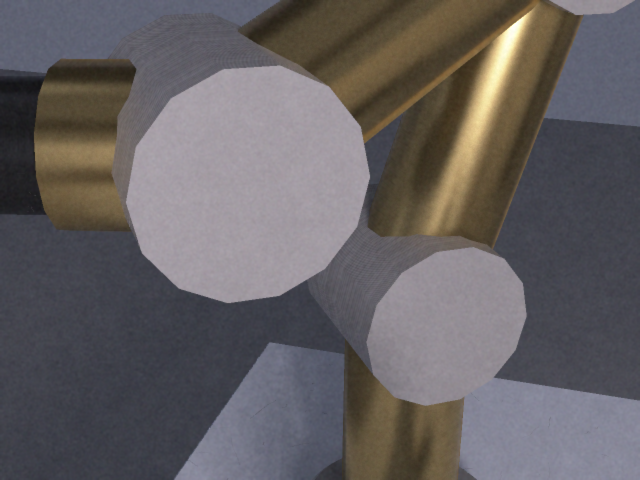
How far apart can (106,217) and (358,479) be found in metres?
0.292

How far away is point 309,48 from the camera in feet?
1.406

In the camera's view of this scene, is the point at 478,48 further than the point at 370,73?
Yes

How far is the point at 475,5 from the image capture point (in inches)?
18.62

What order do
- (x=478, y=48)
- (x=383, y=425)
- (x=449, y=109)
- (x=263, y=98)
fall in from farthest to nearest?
1. (x=383, y=425)
2. (x=449, y=109)
3. (x=478, y=48)
4. (x=263, y=98)

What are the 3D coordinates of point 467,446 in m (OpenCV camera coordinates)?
(0.118, 0.165, 0.798)

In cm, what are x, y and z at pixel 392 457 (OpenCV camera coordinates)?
(4.5, 13.5, 61.9)

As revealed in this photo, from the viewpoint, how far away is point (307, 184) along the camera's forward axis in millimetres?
405

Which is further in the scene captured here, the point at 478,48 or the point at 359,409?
the point at 359,409

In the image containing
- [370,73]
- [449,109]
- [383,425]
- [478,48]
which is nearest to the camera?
[370,73]

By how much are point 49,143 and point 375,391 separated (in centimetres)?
27.6

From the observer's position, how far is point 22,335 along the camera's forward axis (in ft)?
9.369

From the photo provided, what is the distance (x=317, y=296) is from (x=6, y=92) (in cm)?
26.5

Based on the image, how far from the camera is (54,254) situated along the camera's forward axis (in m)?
3.366

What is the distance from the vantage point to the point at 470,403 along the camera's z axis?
855 millimetres

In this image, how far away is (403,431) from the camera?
2.003ft

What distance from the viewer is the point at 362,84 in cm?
43.9

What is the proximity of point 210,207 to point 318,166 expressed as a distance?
0.153 feet

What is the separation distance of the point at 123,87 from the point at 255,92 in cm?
6.7

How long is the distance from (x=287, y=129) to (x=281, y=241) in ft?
0.157

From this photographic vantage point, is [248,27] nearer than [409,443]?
Yes

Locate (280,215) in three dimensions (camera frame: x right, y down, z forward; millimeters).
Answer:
(-16, -10, 406)

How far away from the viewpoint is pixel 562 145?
4495 millimetres
